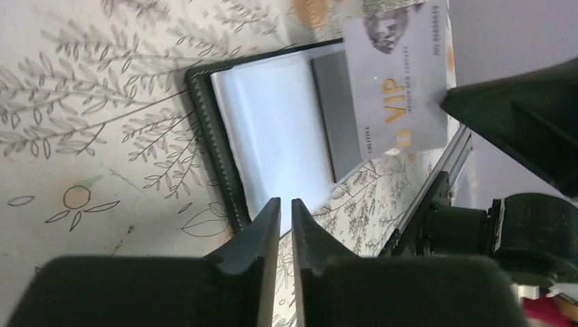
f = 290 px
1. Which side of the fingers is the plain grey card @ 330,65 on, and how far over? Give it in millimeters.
right 29
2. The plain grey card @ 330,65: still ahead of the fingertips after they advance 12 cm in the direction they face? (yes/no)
No.
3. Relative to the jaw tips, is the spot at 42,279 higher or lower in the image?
Lower.
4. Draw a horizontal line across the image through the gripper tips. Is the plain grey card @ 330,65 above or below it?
Above.
